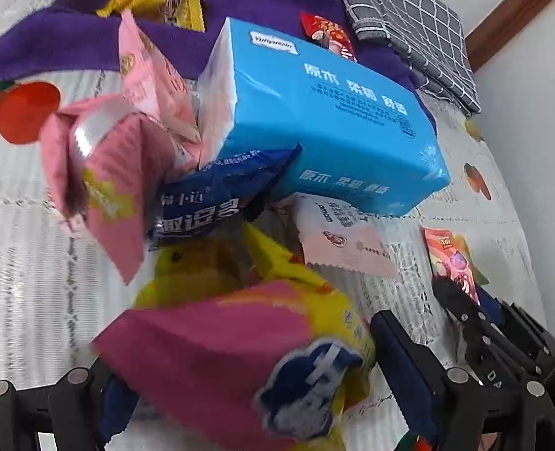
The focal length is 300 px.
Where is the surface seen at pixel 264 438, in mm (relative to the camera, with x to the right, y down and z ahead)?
(-3, 64, 75)

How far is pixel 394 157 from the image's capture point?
5.93 inches

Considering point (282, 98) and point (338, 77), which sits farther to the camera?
point (338, 77)

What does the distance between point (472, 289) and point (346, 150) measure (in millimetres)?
161

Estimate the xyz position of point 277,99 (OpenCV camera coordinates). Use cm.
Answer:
(0.0, -5.4, 12.2)

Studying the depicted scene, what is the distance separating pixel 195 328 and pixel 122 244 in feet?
0.108

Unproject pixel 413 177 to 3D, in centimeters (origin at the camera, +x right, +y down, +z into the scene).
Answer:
(8.2, -2.9, 16.9)

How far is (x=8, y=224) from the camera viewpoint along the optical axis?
0.098 meters

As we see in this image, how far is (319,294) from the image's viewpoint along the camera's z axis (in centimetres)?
9.3

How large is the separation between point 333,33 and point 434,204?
0.200 metres

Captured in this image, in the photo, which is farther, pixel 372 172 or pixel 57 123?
pixel 372 172

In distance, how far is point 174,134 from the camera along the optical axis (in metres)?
0.111

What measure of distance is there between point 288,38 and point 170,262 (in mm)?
136

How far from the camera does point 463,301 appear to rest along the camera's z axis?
0.183m

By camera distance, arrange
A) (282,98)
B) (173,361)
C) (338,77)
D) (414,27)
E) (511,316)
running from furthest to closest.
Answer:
1. (414,27)
2. (511,316)
3. (338,77)
4. (282,98)
5. (173,361)

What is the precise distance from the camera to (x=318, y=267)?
16.7 cm

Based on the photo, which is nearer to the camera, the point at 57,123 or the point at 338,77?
the point at 57,123

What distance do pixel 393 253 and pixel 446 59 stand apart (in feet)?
1.446

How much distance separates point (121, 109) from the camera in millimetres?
83

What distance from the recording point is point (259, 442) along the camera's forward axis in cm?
7.5

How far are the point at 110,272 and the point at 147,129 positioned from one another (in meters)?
0.066

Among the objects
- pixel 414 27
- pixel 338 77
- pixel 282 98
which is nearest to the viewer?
pixel 282 98

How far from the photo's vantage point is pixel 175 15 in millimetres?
170
